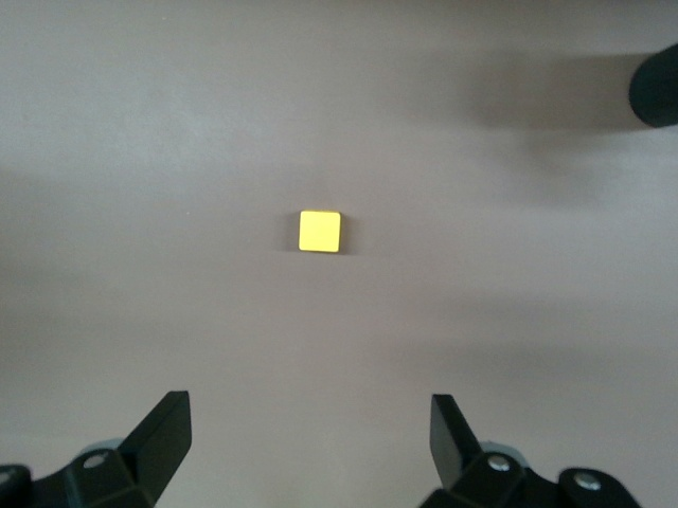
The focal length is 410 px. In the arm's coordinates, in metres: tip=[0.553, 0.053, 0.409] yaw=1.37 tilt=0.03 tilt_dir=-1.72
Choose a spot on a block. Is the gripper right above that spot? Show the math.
Block: at (320, 230)
Going straight down, the gripper lands at: (339, 263)
Error right in the image: about -0.024 m
Error up in the image: about 0.050 m
Image right, in the arm's axes = (cos(yaw), sin(yaw)) = (cos(1.37), sin(1.37)) = (0.199, 0.980)
Image up, in the arm's axes = (-sin(yaw), cos(yaw)) = (-0.980, 0.199)
Move = error right * image right + error up * image up = -0.024 * (0.199, 0.980) + 0.050 * (-0.980, 0.199) = (-0.054, -0.014) m
New position = tip + move = (0.553, 0.053) + (-0.054, -0.014) = (0.499, 0.039) m
Length of the move = sqrt((-0.054)^2 + (-0.014)^2) = 0.056 m
Lined up (within 0.02 m)? 0.056 >= 0.02, so no
